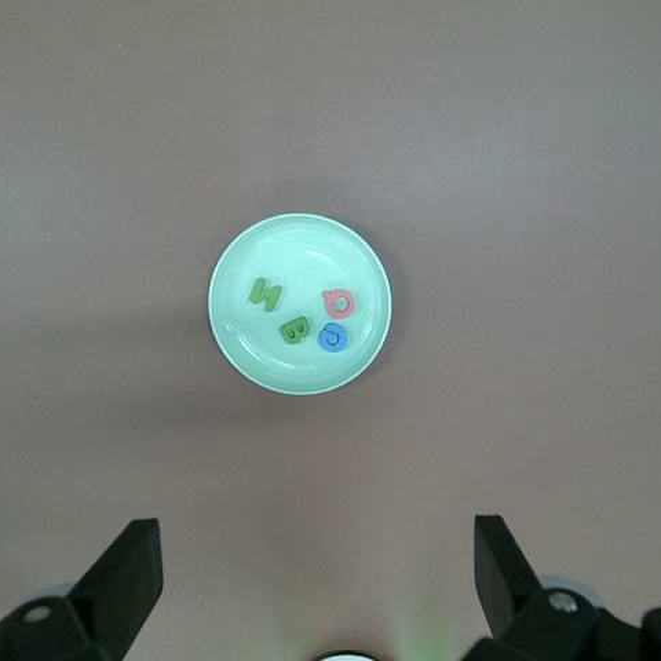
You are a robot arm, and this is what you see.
(1) Move the jaws to point at the pale mint green plate near (300, 305): how far each way? Report lengths in centimeters. No need to be exact.
Solution: 4 cm left and 4 cm up
(2) Tell me the distance from the viewpoint to the pale mint green plate near (300, 305). Report lengths in centimeters. No need to be exact.
Solution: approximately 60 cm
